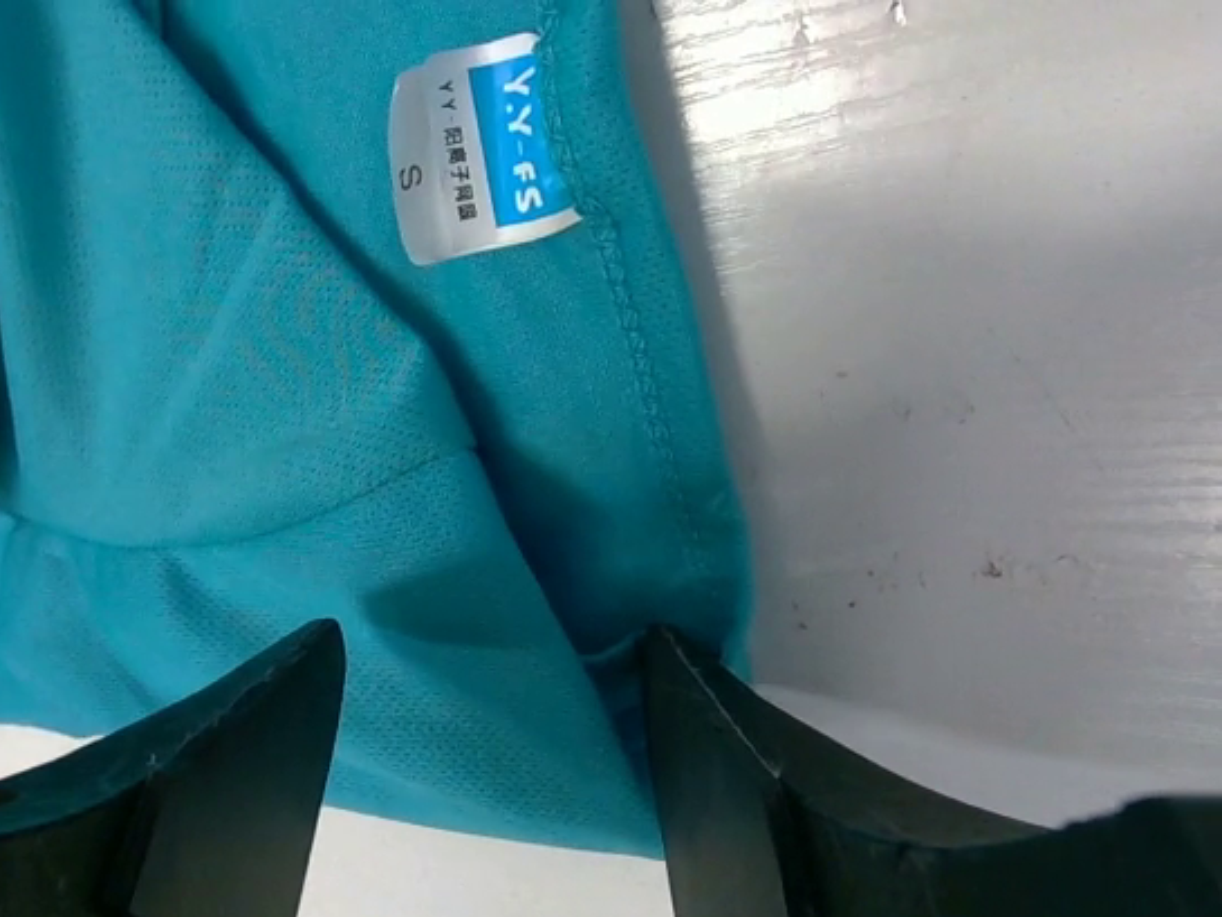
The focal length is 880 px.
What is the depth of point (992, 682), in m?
0.13
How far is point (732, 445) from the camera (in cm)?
12.8
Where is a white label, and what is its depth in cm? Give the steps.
Pixel: (476, 180)
Endpoints: (449, 53), (495, 247)
Size in the image = sqrt((495 - 449)**2 + (247 - 53)**2) = 199 px
Real size ~ 2.6 cm
Distance from the camera = focal length * real size / size in the image = 880 * 2.6 / 199 = 11.5 cm
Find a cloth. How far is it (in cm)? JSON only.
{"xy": [137, 409], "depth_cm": 16.3}
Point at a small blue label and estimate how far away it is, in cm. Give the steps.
Pixel: (528, 184)
Endpoints: (497, 64), (535, 218)
Size in the image = sqrt((535 - 497)**2 + (218 - 64)**2) = 159 px
Real size ~ 2.0 cm
Distance from the camera = focal length * real size / size in the image = 880 * 2.0 / 159 = 11.1 cm
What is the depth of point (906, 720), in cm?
13.5
